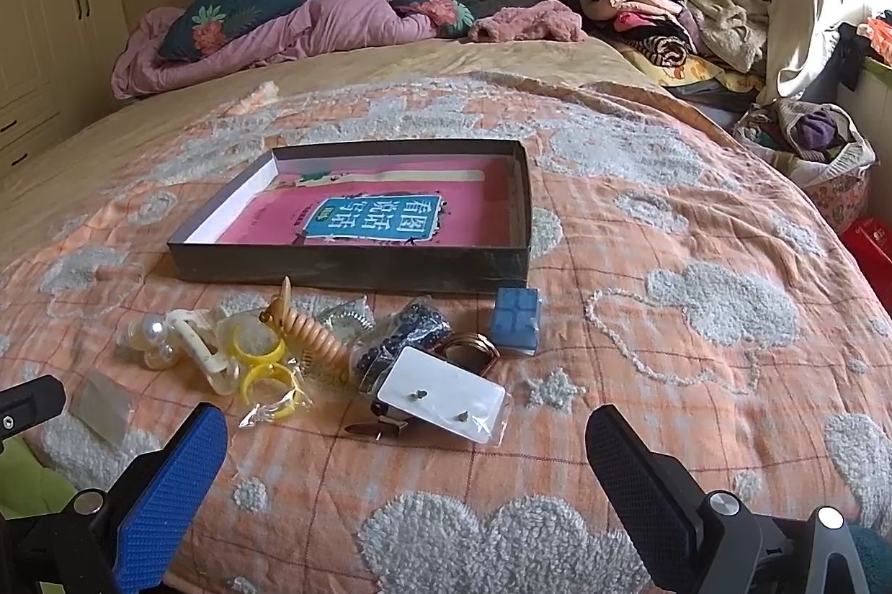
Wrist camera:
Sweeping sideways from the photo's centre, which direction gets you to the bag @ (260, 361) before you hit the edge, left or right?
left
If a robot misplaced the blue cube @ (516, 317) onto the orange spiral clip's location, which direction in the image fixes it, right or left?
right
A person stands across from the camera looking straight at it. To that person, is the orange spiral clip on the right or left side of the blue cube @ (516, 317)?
right
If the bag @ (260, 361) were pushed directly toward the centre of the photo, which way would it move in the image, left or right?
right
